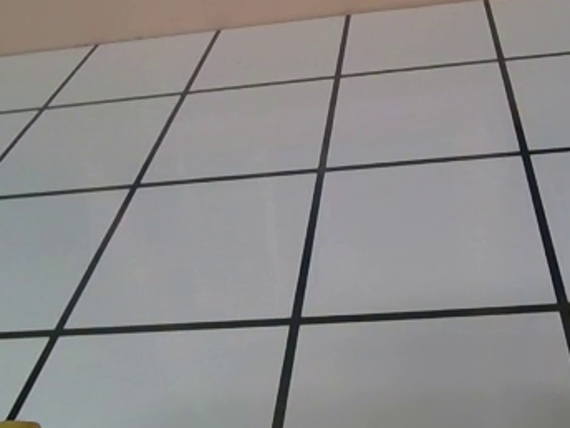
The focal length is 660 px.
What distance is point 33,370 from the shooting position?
0.263 m

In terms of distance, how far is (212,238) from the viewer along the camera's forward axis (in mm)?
305

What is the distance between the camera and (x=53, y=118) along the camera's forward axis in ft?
1.436

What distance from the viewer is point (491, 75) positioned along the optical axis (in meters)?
0.370

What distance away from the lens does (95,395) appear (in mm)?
246

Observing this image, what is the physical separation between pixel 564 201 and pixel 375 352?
0.368 feet

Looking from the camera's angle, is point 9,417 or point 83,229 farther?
point 83,229

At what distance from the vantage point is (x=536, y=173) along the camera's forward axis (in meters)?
0.292

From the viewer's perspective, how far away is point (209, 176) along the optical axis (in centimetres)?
34.7

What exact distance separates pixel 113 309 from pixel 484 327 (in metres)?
0.151

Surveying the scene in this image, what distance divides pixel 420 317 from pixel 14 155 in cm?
28.0

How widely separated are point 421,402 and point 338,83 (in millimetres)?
235

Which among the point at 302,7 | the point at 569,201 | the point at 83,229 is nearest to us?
the point at 569,201

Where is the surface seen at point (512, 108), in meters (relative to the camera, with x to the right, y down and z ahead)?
(0.122, -0.056, 0.338)

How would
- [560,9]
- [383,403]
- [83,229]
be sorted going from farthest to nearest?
[560,9]
[83,229]
[383,403]

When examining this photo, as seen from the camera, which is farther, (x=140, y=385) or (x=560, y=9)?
(x=560, y=9)

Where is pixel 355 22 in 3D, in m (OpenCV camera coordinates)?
(0.051, -0.138, 0.467)

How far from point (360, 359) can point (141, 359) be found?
3.31 inches

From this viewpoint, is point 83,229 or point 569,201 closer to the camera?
point 569,201

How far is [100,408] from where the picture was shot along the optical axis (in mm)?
240

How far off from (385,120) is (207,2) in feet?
0.680

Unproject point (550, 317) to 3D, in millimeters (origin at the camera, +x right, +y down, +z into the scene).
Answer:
(95, 37, 227)

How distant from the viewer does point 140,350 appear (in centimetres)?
25.8
